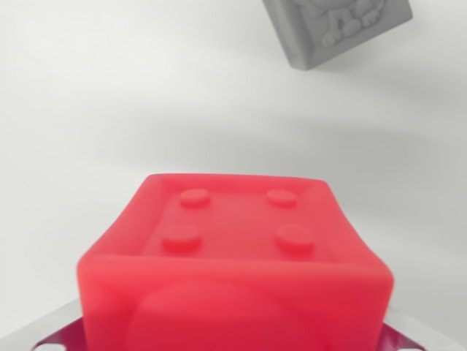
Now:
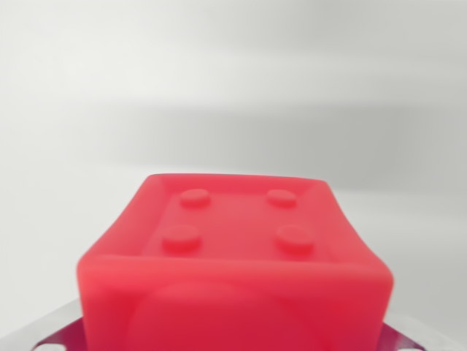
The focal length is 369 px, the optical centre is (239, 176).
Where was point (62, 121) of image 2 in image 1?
[41, 146]
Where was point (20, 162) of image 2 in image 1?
out of view
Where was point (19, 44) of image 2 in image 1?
[11, 66]
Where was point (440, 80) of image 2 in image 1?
[410, 178]
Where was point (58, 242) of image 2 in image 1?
[14, 260]
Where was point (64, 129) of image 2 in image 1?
[41, 155]
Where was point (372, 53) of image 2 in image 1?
[352, 143]
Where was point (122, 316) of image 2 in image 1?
on the gripper
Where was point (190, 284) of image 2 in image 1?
moved
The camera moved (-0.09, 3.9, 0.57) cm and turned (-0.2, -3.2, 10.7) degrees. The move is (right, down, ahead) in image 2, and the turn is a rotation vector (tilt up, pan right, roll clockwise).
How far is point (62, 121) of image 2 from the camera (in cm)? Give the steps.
Match in image 1: (41, 146)
Lens distortion: small
Without the rotation = (41, 146) rotated by (0.2, 3.2, -10.7) degrees = (65, 180)
Shift in y = 180 - 121 = 59 px
Pixels from centre = 180 - 176 = 4 px
Depth = (focal length * move down - pixels from centre * move ahead) / shift = (369 * 3.9 - 4 * 0.57) / 59 = (1439.1 - 2.28) / 59 = 1436.82 / 59 = 24.4 cm
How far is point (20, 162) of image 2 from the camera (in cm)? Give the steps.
Match in image 1: out of view, so can't triangulate
Estimated depth ~ 25.4 cm
